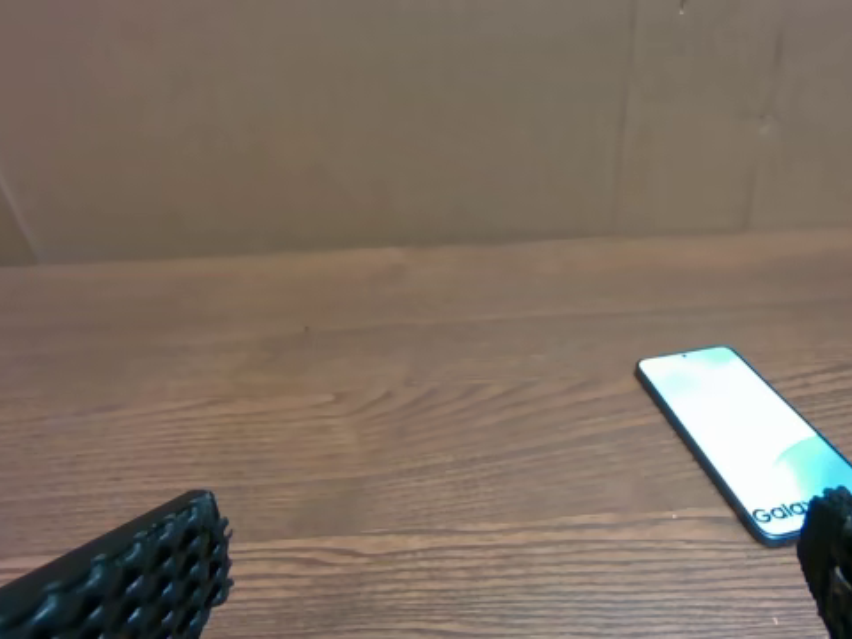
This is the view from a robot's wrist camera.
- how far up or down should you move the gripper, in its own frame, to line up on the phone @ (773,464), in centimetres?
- Down 13.9 centimetres
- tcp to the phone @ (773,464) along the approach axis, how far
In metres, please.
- ~0.180 metres
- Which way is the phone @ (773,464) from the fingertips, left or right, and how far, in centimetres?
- Right 15.0 centimetres
